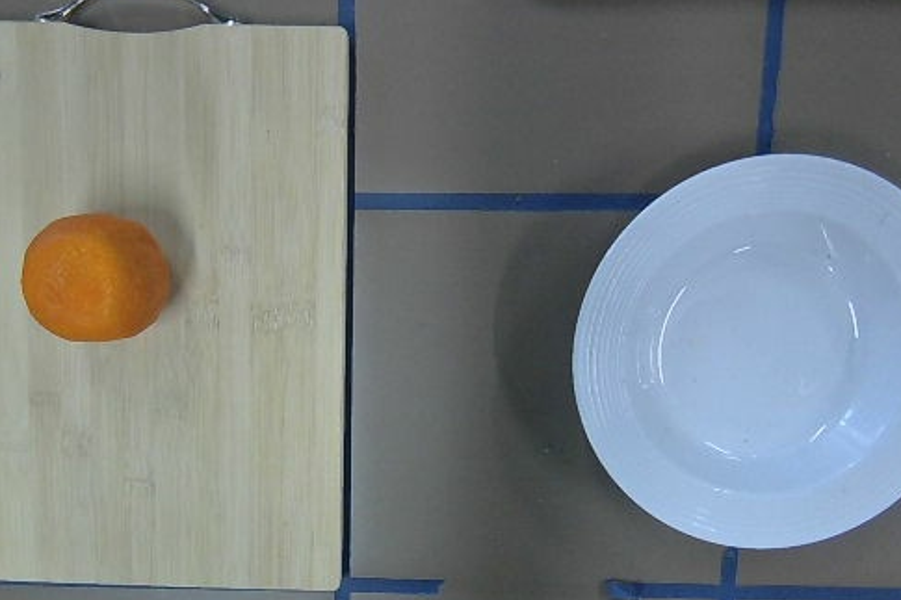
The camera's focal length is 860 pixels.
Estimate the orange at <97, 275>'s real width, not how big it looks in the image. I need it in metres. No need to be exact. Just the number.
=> 0.08
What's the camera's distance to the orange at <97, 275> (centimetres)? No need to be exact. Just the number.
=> 44
